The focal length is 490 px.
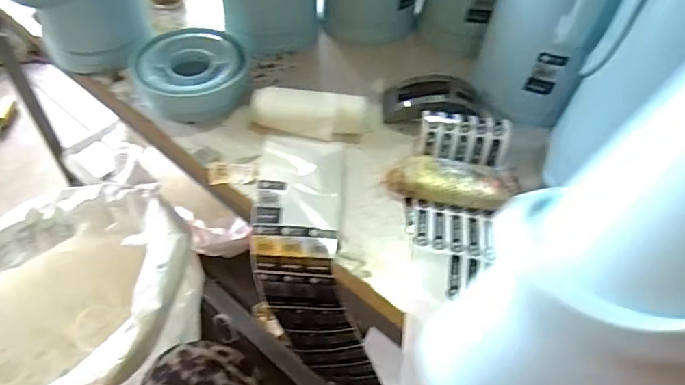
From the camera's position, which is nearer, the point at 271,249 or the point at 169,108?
the point at 271,249

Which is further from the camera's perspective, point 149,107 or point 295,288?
point 149,107

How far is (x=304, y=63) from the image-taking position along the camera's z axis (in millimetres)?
757

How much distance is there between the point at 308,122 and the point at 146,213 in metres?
0.259

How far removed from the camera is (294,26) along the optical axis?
0.736 metres

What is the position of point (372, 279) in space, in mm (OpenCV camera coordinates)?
(31, 93, 520)

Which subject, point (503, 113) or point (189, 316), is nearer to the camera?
point (189, 316)

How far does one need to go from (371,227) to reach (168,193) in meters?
0.610

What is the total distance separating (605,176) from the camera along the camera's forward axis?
282 mm

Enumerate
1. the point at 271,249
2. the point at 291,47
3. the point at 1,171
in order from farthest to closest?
1. the point at 1,171
2. the point at 291,47
3. the point at 271,249

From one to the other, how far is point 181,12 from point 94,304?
0.494 meters

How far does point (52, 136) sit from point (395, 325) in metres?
1.086

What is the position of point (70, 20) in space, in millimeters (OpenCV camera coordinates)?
(-365, -231, 634)

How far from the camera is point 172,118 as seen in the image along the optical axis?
2.116 feet

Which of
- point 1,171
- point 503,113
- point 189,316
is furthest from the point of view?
point 1,171

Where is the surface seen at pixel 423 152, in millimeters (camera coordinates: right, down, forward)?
(97, -48, 622)

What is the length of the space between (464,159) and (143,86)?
42.1 centimetres

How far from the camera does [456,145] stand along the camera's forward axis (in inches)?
24.04

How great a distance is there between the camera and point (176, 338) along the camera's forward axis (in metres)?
0.592

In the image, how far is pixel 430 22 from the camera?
0.769m

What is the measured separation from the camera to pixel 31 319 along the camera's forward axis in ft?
2.063

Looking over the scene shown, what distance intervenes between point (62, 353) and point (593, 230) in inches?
24.95

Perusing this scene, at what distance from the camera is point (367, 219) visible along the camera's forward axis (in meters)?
0.570
